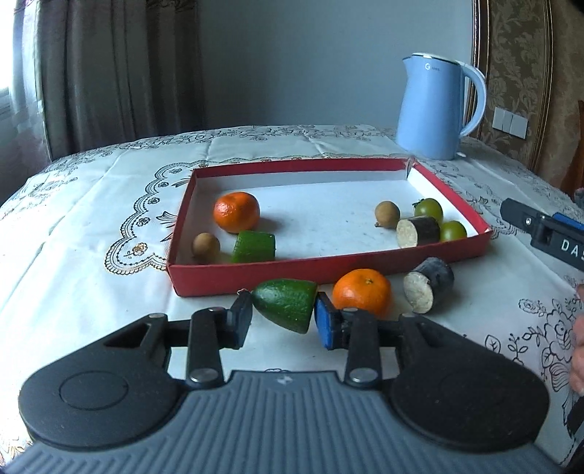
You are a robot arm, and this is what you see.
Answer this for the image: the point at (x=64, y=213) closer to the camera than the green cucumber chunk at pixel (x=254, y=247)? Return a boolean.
False
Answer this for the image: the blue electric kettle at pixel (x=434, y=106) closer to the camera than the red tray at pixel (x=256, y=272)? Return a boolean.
False
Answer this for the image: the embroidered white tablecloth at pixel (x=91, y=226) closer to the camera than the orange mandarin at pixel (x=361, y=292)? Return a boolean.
False
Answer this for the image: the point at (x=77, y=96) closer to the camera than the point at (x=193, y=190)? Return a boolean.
False
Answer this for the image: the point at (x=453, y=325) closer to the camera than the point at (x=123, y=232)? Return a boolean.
True
